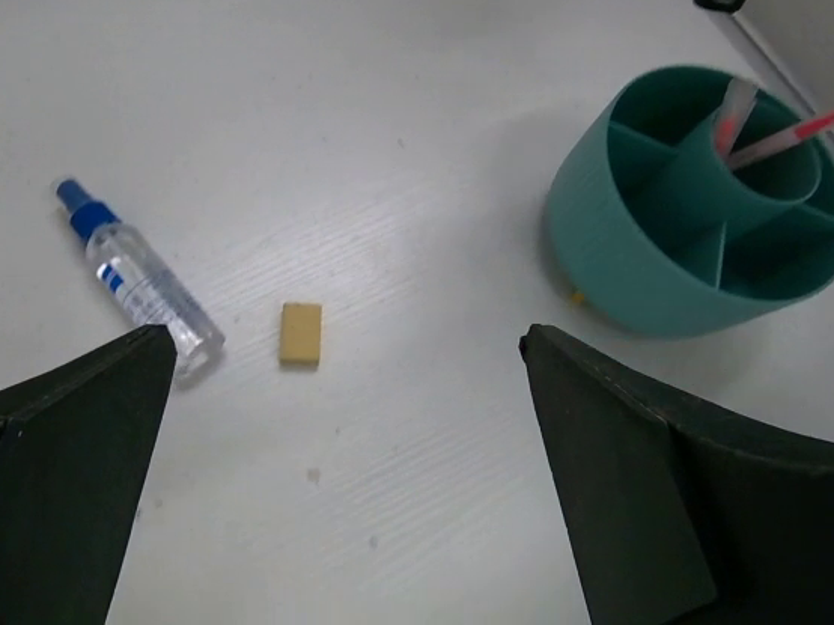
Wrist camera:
how far forward along the tool axis is the teal cup relative to the finger tips
No need to be exact. -> 5 inches
Which lies nearer to the arm's fingertips, the tan eraser or the thin pink pen seen at x=786, y=139? -> the tan eraser
Please say if the teal cup is on the left or right of the tool. -> right
